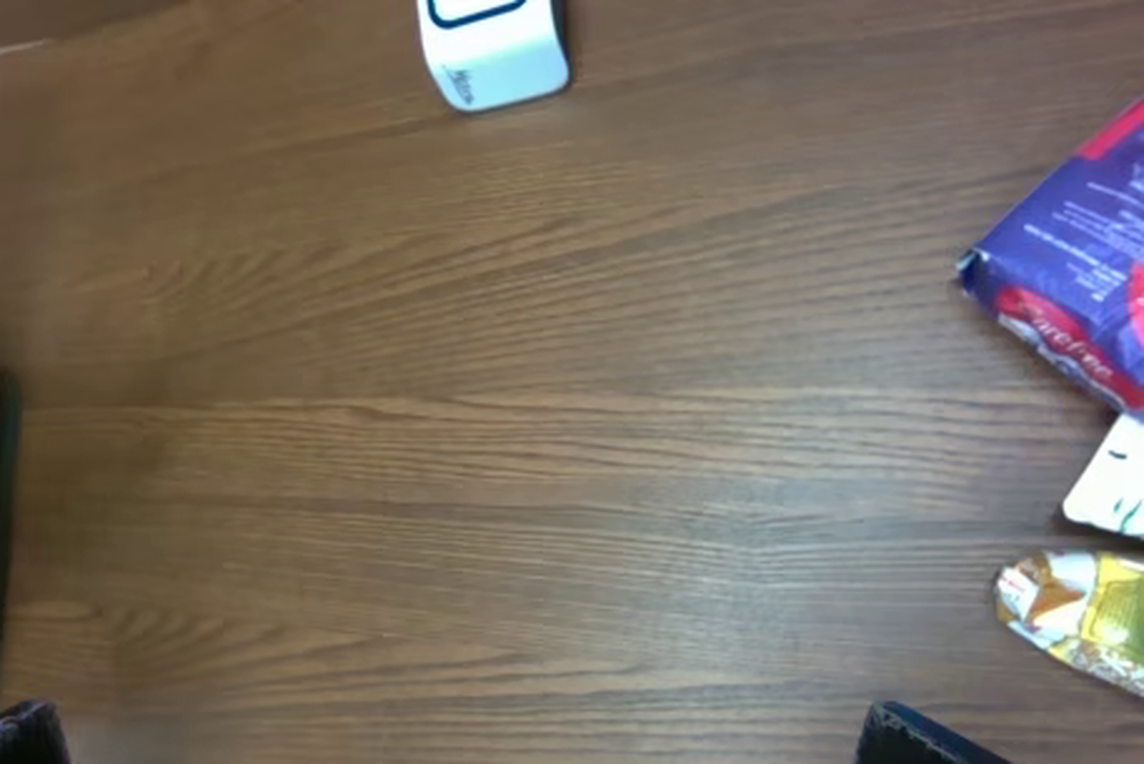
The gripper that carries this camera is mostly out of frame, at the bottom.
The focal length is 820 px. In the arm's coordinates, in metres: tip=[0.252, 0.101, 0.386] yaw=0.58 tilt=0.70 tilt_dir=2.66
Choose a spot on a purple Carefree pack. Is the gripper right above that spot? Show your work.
Purple Carefree pack: pixel (1117, 271)
Where the gripper would land: (728, 624)
Gap right in the image ≈ 0.178 m
Gap up in the image ≈ 0.159 m
Image right, in the arm's axes = (cos(yaw), sin(yaw)) = (cos(0.58), sin(0.58)) = (0.836, 0.548)
Image up, in the arm's axes = (-sin(yaw), cos(yaw)) = (-0.548, 0.836)
Move = gap right × image right + gap up × image up = 0.178 × (0.836, 0.548) + 0.159 × (-0.548, 0.836) = (0.062, 0.230) m
Target = tip + move = (0.252, 0.101) + (0.062, 0.230) = (0.314, 0.331) m
Length of the move = √(0.062² + 0.230²) = 0.238 m
Lined up (within 0.02 m)? 0.238 ≥ 0.02, so no
